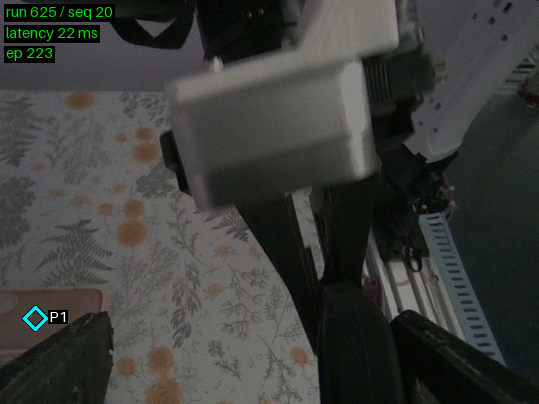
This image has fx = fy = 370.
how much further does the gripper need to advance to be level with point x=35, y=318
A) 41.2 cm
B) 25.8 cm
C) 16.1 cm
B)
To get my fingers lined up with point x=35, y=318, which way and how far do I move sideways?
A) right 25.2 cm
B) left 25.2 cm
B)
